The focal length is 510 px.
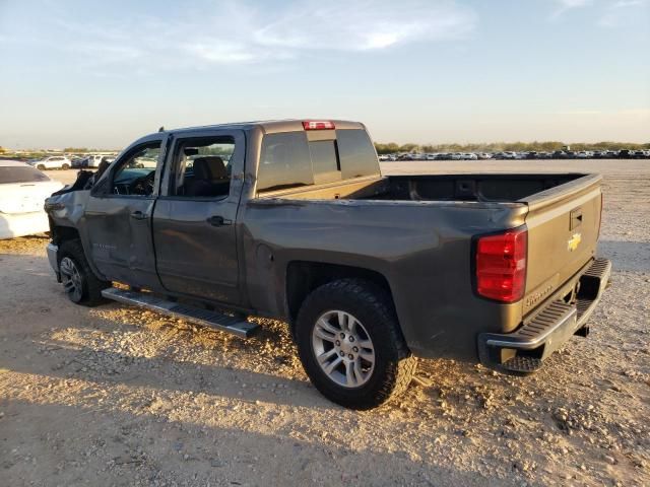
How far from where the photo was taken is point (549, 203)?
9.75ft

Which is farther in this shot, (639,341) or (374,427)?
(639,341)

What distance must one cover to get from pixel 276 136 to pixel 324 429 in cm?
230

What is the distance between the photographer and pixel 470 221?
273cm

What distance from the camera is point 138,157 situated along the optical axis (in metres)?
5.11

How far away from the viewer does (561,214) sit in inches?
124

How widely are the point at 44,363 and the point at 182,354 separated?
1.16 metres

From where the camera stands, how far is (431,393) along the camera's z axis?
12.1 feet

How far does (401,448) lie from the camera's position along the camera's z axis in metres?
3.02

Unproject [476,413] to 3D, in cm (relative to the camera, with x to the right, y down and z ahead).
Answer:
(101, 113, 338)

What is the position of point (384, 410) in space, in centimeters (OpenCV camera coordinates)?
(41, 114, 347)

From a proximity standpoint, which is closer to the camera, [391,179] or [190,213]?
[190,213]

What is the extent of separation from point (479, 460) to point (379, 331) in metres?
0.92

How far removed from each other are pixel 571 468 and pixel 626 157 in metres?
63.4

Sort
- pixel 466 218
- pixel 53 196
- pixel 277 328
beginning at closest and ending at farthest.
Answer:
pixel 466 218, pixel 277 328, pixel 53 196

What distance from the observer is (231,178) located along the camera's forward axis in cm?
400

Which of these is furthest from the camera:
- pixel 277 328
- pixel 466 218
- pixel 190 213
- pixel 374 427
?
pixel 277 328

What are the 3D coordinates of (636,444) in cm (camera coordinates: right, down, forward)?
(181, 117, 296)

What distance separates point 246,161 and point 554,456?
286cm

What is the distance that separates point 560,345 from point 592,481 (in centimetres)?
74

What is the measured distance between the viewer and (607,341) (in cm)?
439

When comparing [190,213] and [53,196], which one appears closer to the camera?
[190,213]

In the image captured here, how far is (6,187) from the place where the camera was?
30.0ft
